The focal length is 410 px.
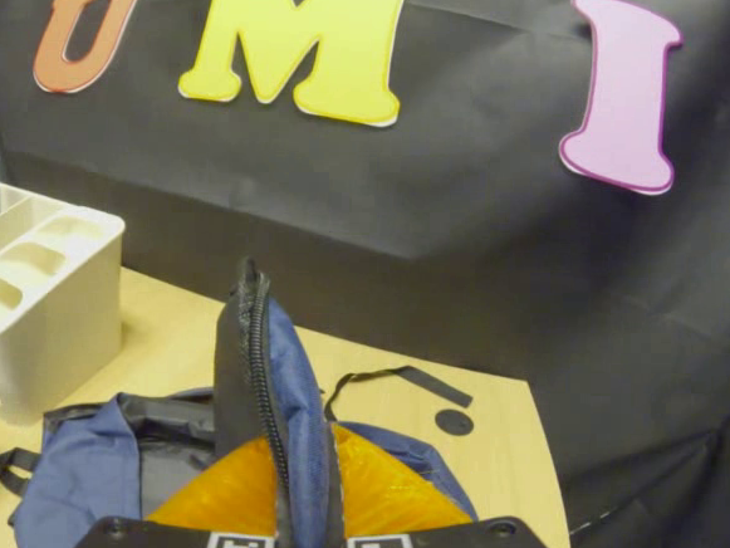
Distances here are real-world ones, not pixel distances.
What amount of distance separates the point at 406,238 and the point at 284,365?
0.415 m

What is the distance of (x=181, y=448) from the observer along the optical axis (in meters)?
0.332

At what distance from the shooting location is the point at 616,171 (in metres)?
0.419

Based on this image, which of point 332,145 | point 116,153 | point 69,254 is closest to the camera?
point 69,254

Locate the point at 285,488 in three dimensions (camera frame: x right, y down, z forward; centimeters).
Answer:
(-1.9, 6.5, 9.6)

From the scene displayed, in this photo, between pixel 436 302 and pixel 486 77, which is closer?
pixel 486 77

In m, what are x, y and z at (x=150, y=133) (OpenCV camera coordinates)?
(-0.340, -0.265, 0.571)

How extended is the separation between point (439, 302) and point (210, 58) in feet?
1.761

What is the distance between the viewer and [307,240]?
564 mm

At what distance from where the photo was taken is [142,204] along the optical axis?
605 millimetres

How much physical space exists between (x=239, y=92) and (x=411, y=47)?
10.07 inches

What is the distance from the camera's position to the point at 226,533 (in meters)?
0.066

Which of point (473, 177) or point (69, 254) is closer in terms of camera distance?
point (69, 254)

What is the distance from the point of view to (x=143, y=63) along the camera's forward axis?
21.17 inches

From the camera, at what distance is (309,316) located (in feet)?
2.049

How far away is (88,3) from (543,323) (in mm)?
1059

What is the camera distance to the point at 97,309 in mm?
378

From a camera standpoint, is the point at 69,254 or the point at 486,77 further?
the point at 486,77

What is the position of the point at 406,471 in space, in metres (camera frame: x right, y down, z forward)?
(0.014, 0.066, 0.109)

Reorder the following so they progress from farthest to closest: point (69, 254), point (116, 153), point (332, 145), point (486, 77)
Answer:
point (116, 153) > point (332, 145) > point (486, 77) > point (69, 254)

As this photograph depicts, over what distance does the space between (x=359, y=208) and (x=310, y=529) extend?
489 mm

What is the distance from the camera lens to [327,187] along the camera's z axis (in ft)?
1.771

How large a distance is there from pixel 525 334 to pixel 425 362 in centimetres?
16.3
